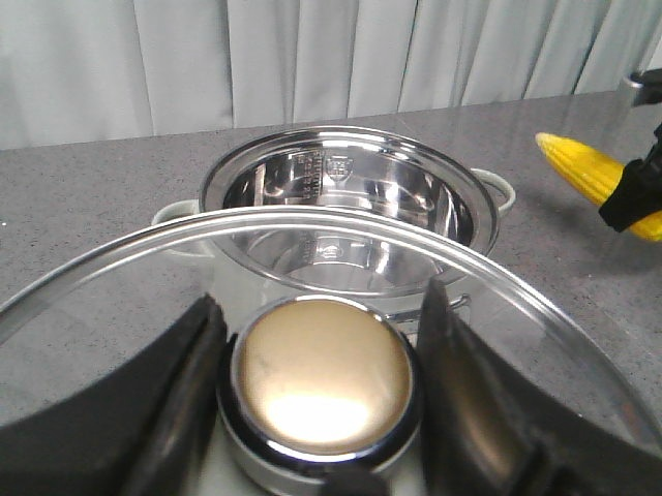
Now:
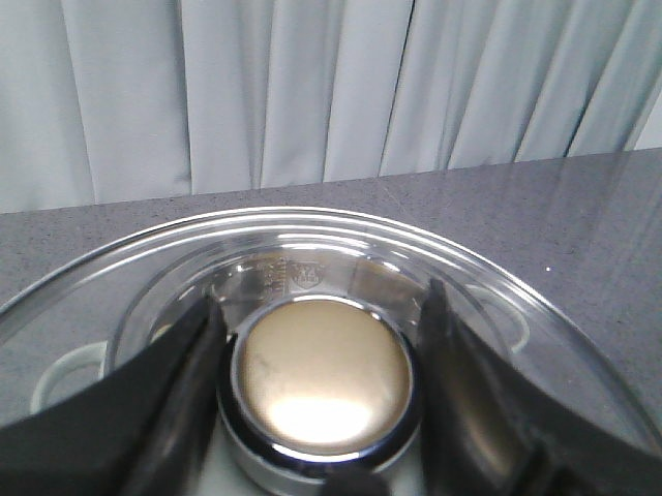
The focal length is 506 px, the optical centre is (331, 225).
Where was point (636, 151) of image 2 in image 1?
hidden
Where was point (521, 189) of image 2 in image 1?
[529, 121]
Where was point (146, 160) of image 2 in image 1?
[195, 96]
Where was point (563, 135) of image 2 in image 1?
[571, 72]
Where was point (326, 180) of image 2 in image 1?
[350, 115]
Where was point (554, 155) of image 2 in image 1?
[562, 91]
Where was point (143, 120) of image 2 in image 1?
[192, 59]
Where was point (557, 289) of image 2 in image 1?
[554, 199]
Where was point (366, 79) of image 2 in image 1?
[386, 19]
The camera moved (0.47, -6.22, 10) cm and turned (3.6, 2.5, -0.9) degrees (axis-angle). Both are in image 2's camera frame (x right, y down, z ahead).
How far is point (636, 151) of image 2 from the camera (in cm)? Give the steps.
Same point in image 1: hidden, so can't triangulate
Estimated depth ≈ 98.9 cm
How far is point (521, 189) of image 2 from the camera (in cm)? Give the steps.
Same point in image 1: (529, 121)
Lens distortion: small
Corrected for the turn = (529, 121) rotated by (-3.6, -2.5, 0.9) degrees = (503, 158)
Shift in y = 158 − 189 = -31 px
Pixels from centre = 158 − 225 = -67 px
Depth = (focal length × move down − pixels from centre × move ahead) ÷ shift = (506 × (-6.22) − (-67) × 10) ÷ (-31) = (-3147.32 − (-670)) ÷ (-31) = -2477.32 ÷ (-31) = 79.9 cm
